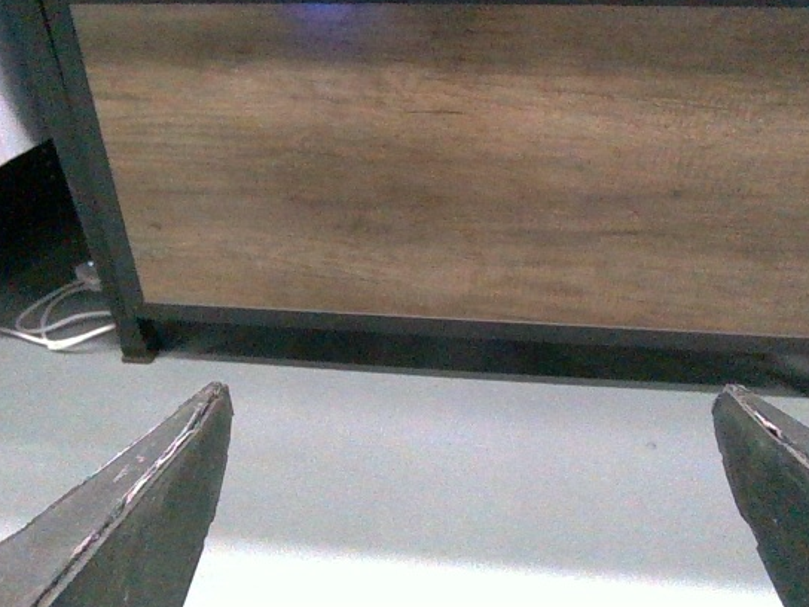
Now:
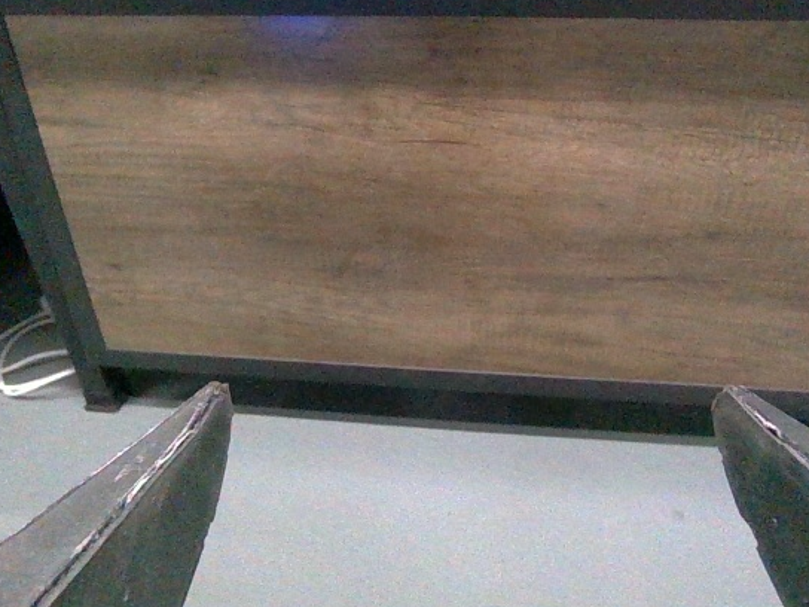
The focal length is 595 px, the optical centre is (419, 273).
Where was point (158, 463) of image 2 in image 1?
on the gripper
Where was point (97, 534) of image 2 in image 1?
on the gripper
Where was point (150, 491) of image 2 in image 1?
on the gripper
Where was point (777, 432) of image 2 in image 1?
on the gripper
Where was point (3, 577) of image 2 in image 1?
on the gripper
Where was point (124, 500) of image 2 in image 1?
on the gripper
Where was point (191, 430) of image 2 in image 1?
on the gripper
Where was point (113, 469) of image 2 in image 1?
on the gripper
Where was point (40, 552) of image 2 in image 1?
on the gripper
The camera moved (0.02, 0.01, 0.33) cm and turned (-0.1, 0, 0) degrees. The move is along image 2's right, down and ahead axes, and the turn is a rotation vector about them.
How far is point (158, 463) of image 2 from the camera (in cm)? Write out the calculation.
Same point in image 1: it moves with the camera, so can't triangulate
Depth ≈ 7.7 cm
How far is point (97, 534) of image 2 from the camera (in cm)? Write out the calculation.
Same point in image 1: it moves with the camera, so can't triangulate
Depth ≈ 6.6 cm
